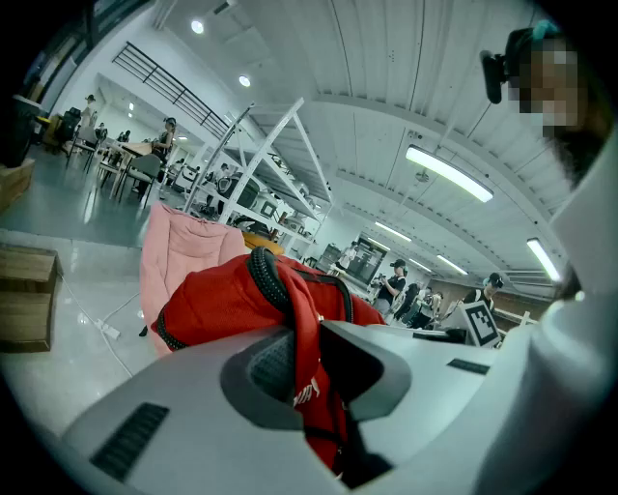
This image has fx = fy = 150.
Q: Can the camera see the red backpack right now? Return a boolean.
A: True
Q: Find the depth of point 245,241.
A: 151 centimetres
Q: For this image, determine the depth of point 292,220.
A: 246 centimetres
